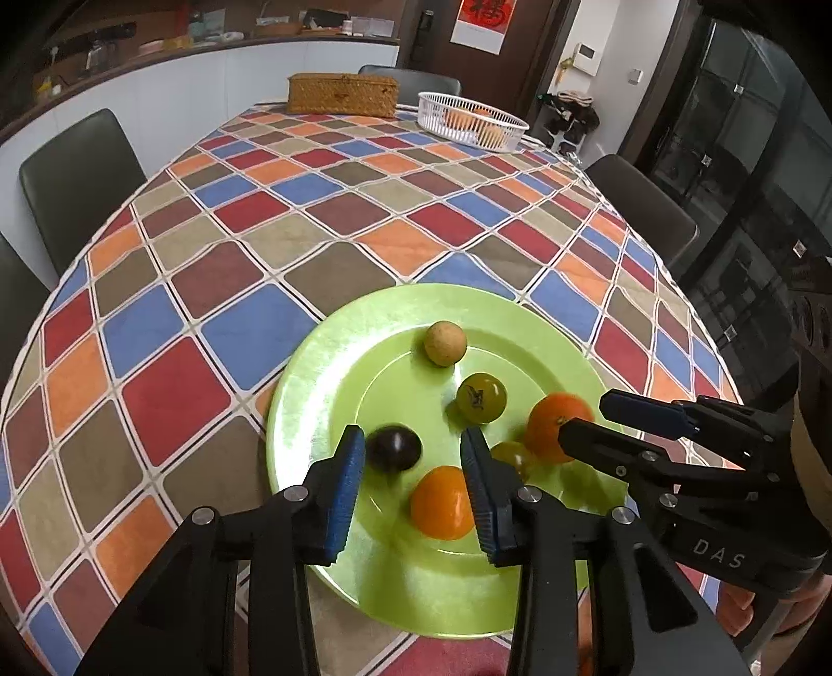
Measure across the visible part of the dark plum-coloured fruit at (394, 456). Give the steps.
Physical size ≈ 2.4 cm
Endpoints: (383, 426), (401, 473)
Apparent size = √((401 - 383)² + (473 - 426)²) = 50 px
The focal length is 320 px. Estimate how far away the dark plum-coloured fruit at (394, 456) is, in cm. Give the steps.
Distance from the camera = focal length × physical size / apparent size = 320 × 2.4 / 50 = 15.4 cm
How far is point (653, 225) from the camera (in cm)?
47.7
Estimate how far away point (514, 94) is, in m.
1.586
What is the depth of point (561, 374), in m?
0.209
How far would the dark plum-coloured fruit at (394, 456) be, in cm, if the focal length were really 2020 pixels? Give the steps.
Distance from the camera = focal length × physical size / apparent size = 2020 × 2.4 / 50 = 97.0 cm
